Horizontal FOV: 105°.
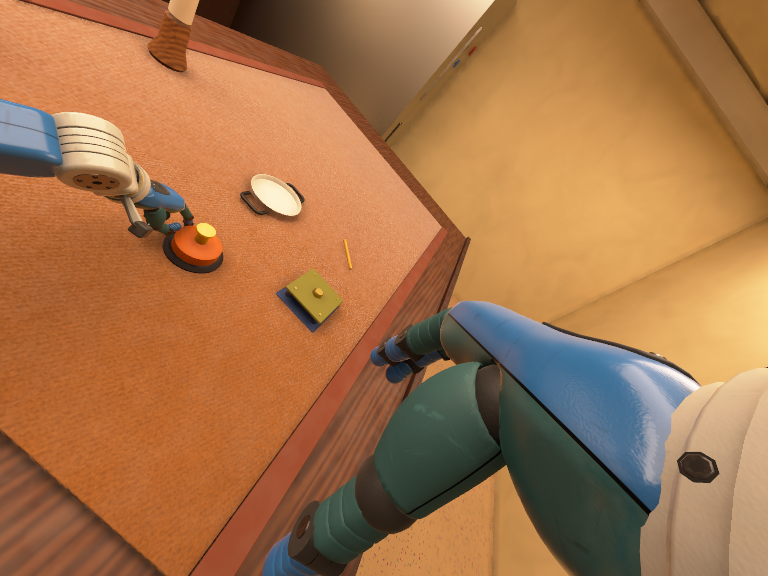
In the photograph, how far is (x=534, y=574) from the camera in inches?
68.68

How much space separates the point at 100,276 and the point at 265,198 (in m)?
0.456

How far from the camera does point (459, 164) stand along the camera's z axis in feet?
10.605

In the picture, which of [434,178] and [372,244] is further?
[434,178]

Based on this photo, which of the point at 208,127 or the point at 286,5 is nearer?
the point at 208,127

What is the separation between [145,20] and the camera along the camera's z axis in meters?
0.947

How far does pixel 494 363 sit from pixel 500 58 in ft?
11.715

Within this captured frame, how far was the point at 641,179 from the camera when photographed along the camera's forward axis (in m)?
2.758

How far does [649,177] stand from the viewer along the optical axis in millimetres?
2732

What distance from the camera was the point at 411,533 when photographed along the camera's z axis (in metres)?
1.673

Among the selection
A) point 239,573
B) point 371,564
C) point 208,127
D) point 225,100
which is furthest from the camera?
point 371,564

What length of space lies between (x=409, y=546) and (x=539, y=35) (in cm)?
394.4

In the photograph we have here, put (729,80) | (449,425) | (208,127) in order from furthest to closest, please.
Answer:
(729,80) → (208,127) → (449,425)

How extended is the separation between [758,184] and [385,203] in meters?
3.368

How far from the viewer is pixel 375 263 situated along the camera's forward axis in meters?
1.086

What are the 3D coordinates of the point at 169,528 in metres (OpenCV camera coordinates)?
(-0.278, 0.311, 0.383)

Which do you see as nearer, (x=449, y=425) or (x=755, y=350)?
(x=449, y=425)

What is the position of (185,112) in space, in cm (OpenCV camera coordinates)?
(-55.4, -48.9, 82.6)

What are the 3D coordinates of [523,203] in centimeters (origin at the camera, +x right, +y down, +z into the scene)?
(149.7, -90.7, 317.7)

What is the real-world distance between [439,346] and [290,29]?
360.4 cm

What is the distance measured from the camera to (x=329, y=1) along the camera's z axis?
250.8cm

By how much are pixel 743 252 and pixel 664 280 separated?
0.532m

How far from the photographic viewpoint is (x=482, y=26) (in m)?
2.399
